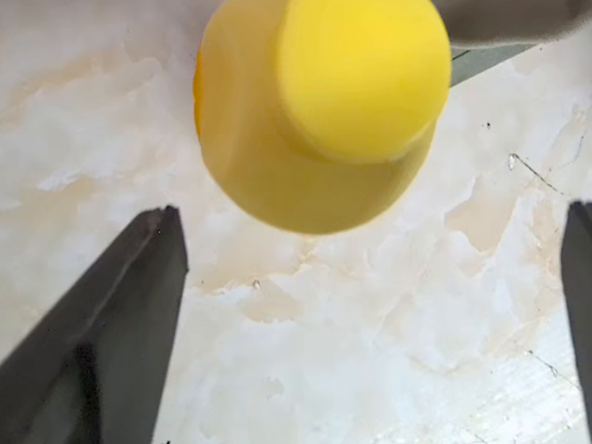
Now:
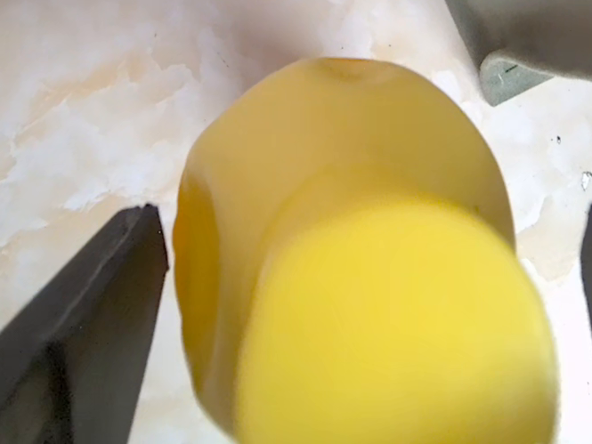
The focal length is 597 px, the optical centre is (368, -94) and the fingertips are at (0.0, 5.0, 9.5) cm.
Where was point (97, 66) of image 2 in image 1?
[73, 58]
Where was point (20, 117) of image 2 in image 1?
out of view
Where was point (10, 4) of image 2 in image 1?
out of view
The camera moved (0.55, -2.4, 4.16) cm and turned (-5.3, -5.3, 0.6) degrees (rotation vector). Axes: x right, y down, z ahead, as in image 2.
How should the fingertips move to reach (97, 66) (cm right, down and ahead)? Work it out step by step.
Match in image 1: (73, 58)
Lens distortion: small
Without the rotation = (73, 58) rotated by (5.3, 5.3, -0.6) degrees = (145, -2)
Parallax in y = -2 - 66 = -68 px
Pixels from centre = -2 - (-94) = 92 px
Depth = (focal length × move down - pixels from centre × move ahead) / parallax = (597 × (-2.4) - 92 × 4.16) / (-68) = (-1432.8 - 382.72) / (-68) = -1815.52 / (-68) = 26.7 cm
Right of the camera ≈ -12.1 cm
Down from the camera ≈ 6.7 cm
From the fingertips = (right, down, depth) - fingertips = (-12.1, 6.7, 26.7) - (0.0, 5.0, 9.5) = (-12.1, 1.7, 17.2) cm
Between the fingers? no
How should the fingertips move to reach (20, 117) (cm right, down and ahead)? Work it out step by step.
Match in image 1: out of view, so can't triangulate
Depth by eye ≈ 26.0 cm
Right of the camera ≈ -15.2 cm
Down from the camera ≈ 8.6 cm
From the fingertips = (right, down, depth) - fingertips = (-15.2, 8.6, 26.0) - (0.0, 5.0, 9.5) = (-15.2, 3.6, 16.5) cm
Between the fingers? no
